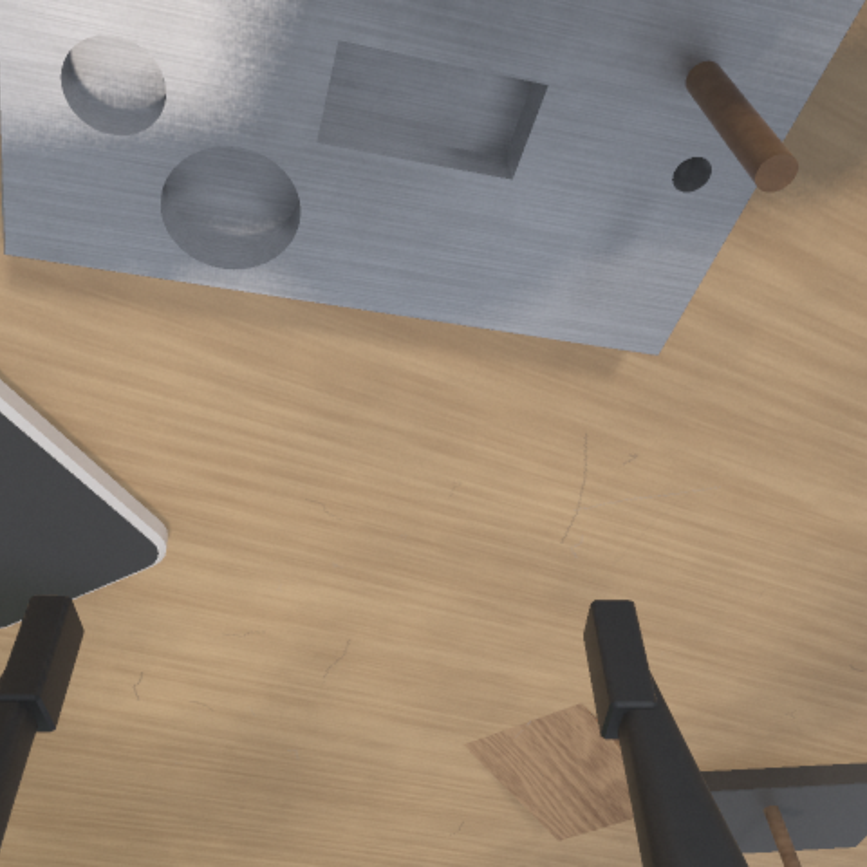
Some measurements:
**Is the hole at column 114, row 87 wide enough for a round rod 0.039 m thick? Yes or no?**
no

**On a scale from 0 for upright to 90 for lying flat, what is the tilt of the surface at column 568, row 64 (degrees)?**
90

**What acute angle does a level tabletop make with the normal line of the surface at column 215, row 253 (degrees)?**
0

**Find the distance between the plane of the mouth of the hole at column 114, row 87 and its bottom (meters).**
0.008

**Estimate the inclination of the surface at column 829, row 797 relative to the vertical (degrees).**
90

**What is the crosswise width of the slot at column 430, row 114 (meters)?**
0.019

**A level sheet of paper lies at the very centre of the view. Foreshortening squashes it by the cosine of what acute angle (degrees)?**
45

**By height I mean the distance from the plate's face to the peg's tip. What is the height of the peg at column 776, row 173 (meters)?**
0.034

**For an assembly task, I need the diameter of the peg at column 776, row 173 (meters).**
0.006

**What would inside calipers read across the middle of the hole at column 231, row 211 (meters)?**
0.027

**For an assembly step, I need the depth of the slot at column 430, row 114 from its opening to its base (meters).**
0.009

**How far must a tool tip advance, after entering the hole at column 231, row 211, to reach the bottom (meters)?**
0.010

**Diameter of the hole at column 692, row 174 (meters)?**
0.008

